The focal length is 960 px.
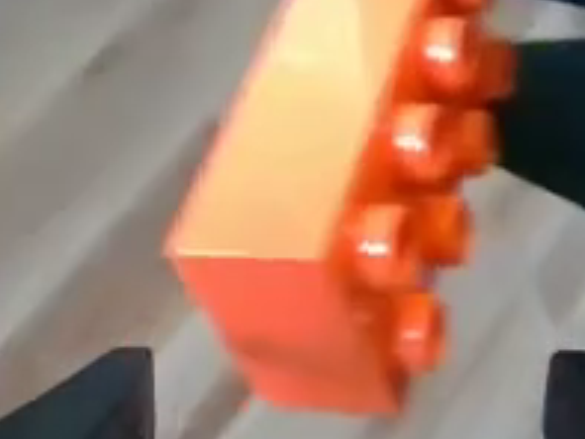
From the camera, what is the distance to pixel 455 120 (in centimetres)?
12.6

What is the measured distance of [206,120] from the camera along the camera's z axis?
32.2cm

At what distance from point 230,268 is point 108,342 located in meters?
0.20

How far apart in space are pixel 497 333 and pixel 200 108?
7.66 inches

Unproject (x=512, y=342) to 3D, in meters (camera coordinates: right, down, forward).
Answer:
(0.103, 0.058, 0.450)

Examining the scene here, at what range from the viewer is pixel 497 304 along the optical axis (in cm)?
43.9

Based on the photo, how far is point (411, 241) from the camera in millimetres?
118

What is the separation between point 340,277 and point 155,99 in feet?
0.68

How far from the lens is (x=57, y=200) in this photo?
28.7 centimetres

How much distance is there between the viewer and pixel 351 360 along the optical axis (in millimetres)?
120

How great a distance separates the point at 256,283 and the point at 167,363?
0.21m

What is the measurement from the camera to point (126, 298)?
0.31 meters

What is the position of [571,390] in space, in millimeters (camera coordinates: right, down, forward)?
(29, 18, 101)

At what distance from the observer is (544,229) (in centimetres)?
45.9

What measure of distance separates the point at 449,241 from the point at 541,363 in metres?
0.36

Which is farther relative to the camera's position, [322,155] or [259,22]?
[259,22]

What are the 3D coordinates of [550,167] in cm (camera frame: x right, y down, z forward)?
(4.4, -0.9, 16.3)

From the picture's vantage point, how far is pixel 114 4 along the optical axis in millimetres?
295

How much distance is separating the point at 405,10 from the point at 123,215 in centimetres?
19.2
